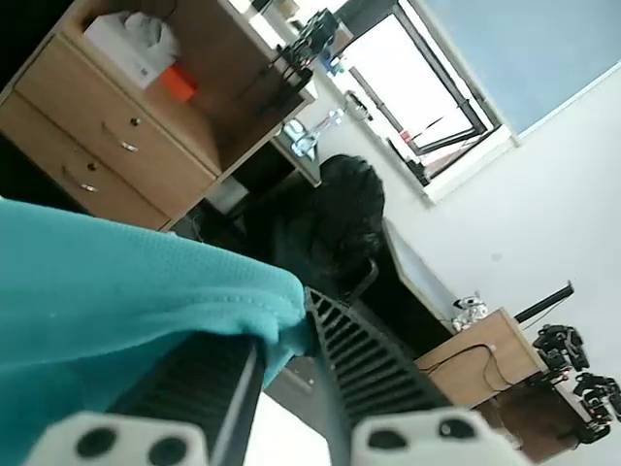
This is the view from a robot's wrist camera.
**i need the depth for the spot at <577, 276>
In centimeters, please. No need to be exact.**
The depth is 259cm.

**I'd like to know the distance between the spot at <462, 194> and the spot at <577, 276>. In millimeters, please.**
860mm

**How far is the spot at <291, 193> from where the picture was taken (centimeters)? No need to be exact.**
Maybe 198cm.

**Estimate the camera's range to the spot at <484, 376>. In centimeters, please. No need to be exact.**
I'd say 174cm.

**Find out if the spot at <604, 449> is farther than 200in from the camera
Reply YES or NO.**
NO

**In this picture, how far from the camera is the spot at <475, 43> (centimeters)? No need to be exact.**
Approximately 214cm.

